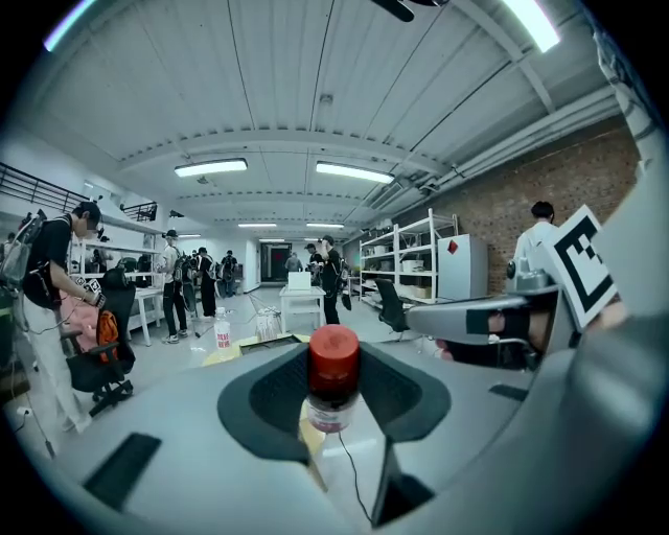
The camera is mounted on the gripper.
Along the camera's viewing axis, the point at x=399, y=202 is 3.4 meters out.
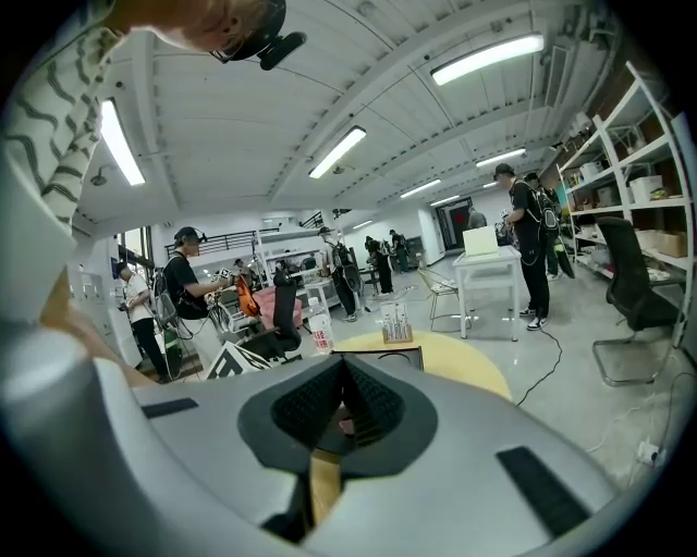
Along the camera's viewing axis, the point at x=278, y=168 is 2.4 meters out.
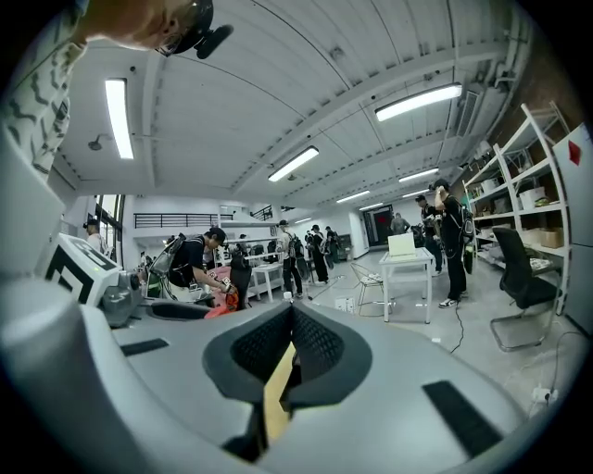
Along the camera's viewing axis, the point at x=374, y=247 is 4.8 meters out.
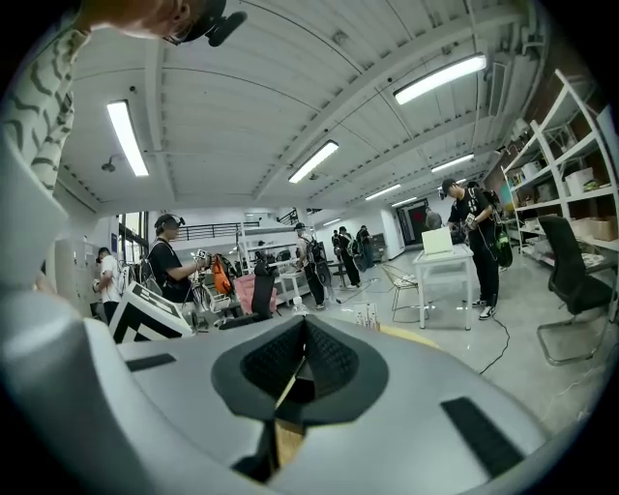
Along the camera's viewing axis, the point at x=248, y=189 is 3.3 meters out.
